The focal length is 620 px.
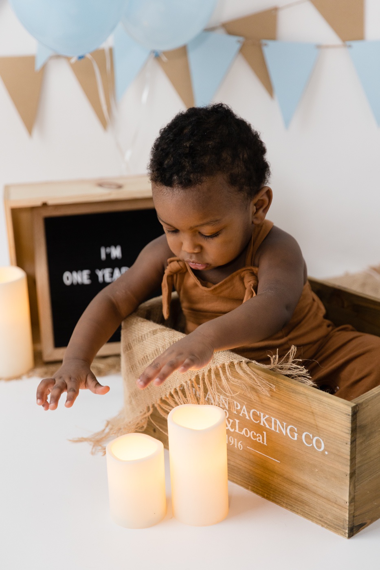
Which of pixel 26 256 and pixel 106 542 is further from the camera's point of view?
pixel 26 256

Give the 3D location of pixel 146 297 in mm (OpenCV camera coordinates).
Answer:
(-77, 22, 1112)

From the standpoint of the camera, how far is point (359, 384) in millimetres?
976

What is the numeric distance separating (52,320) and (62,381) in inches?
20.1

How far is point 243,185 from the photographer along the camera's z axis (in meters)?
0.91

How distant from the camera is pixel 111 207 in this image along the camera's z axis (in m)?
1.36

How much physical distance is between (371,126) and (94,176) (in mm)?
763

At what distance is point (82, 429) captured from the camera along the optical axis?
3.61 ft

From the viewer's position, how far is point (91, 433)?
3.56 feet

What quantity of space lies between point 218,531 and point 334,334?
42 centimetres

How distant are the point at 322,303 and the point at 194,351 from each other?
1.63ft

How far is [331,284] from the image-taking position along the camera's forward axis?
1195mm

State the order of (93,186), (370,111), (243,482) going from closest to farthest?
1. (243,482)
2. (93,186)
3. (370,111)

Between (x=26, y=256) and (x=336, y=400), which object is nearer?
(x=336, y=400)

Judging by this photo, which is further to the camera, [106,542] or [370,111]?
[370,111]

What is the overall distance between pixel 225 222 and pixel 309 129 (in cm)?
91

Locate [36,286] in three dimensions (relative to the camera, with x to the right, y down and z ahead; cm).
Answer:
(-35, 0, 140)

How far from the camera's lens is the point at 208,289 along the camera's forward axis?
102 cm

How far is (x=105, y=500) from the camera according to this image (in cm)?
91

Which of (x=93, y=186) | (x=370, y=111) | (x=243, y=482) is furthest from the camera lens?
(x=370, y=111)

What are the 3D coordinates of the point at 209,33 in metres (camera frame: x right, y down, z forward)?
(0.05, -0.64, 1.58)

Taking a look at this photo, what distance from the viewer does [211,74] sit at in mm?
1612

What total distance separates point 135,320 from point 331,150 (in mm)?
948
